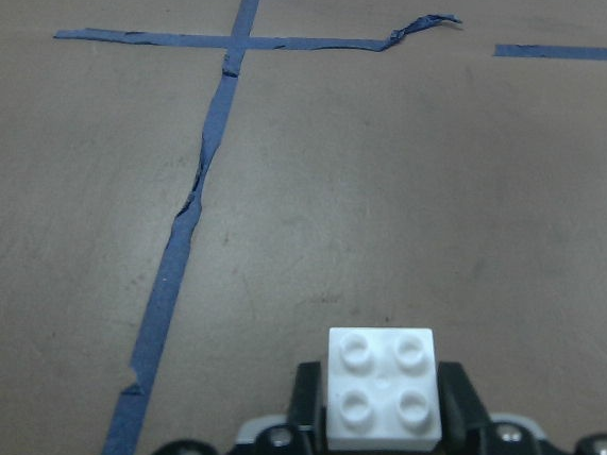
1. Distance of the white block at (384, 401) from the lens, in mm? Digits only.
139
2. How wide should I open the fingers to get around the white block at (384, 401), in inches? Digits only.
1.2
